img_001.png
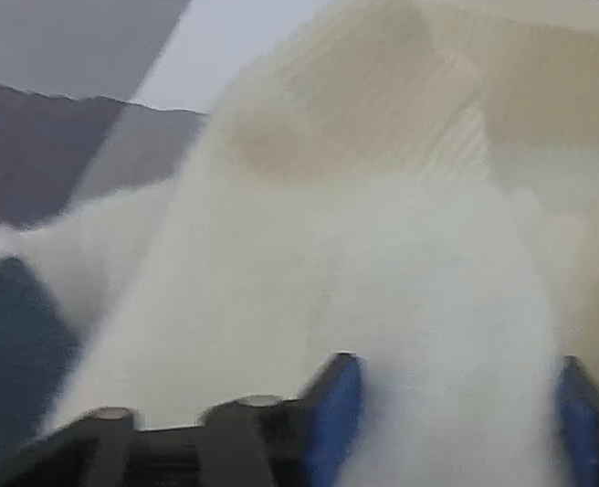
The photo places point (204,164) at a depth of 8 inches.
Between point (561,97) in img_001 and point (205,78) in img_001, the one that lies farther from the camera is point (205,78) in img_001.
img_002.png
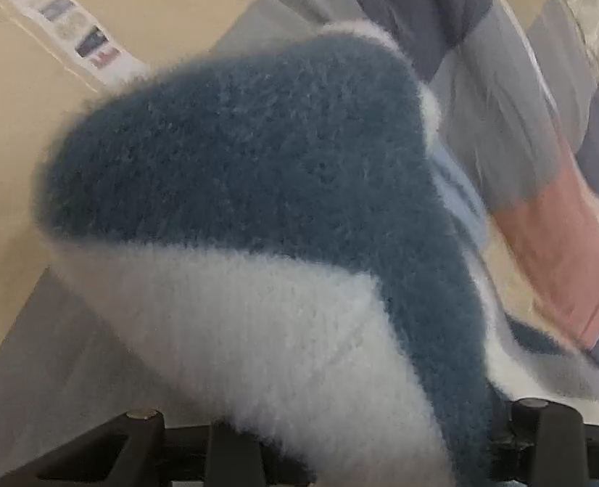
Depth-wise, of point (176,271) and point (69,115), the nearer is point (176,271).
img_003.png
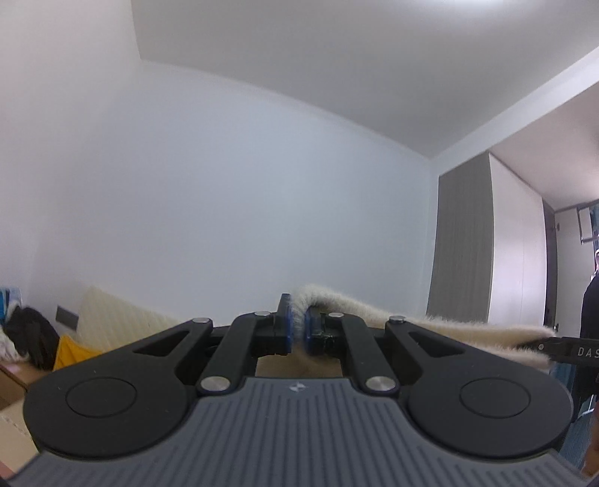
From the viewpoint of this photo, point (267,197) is 56 inches away.
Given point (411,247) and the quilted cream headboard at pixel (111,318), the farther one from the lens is point (411,247).
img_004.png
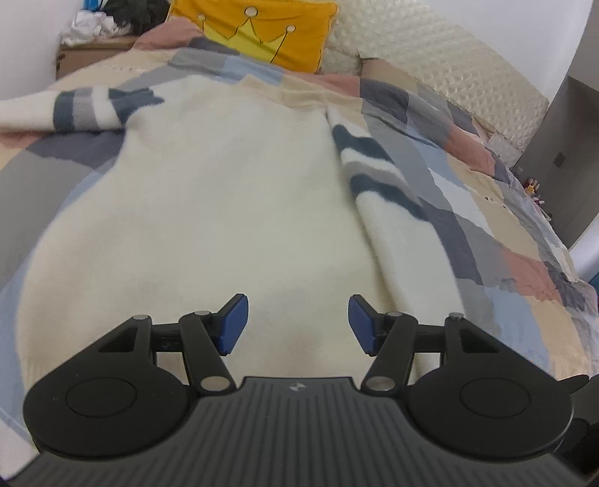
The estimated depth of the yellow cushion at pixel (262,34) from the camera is 31 inches.
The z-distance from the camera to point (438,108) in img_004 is 35 inches.
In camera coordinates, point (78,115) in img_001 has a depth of 13 inches.
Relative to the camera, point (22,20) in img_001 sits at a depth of 15 inches.
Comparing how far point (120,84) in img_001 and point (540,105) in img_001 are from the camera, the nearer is point (540,105) in img_001.
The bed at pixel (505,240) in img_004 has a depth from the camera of 21 inches.
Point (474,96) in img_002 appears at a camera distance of 20 inches.
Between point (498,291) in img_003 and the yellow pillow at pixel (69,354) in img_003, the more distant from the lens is point (498,291) in img_003.
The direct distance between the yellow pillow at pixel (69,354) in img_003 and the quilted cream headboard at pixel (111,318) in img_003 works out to 11 inches.
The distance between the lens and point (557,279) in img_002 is 23 inches.
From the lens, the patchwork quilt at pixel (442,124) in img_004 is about 31 inches away.
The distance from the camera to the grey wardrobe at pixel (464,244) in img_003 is 53 inches.
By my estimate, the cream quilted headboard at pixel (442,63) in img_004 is 36 inches from the camera.
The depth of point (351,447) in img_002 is 4 inches.
